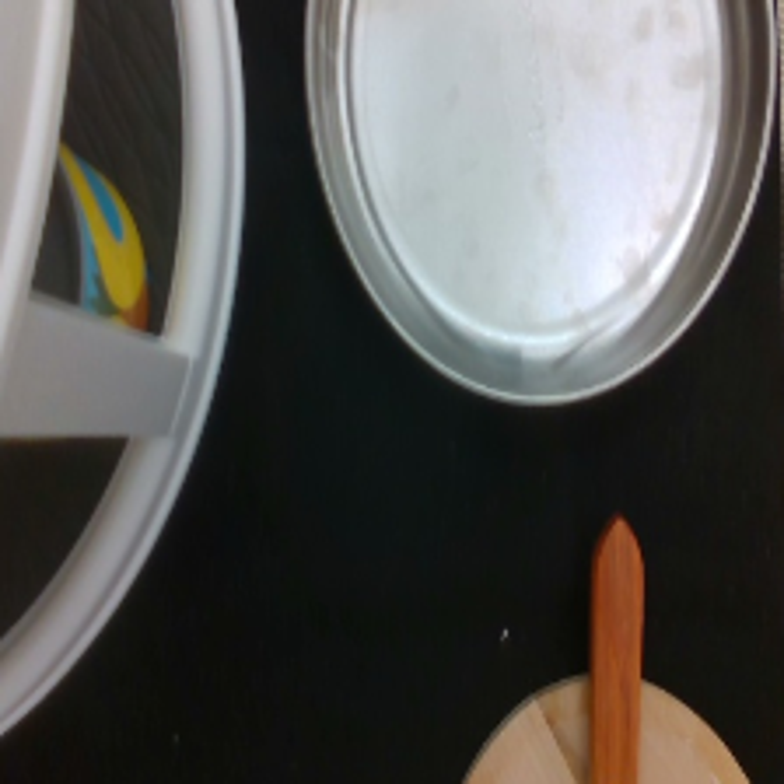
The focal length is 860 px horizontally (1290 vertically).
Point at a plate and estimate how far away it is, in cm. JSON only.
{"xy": [537, 183], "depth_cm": 31.6}
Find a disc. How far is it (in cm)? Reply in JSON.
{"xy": [551, 743], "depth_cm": 31.1}
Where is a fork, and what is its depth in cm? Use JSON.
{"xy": [617, 649], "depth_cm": 30.4}
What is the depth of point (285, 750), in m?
0.31
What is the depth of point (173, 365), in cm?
26.4
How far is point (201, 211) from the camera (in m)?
0.29
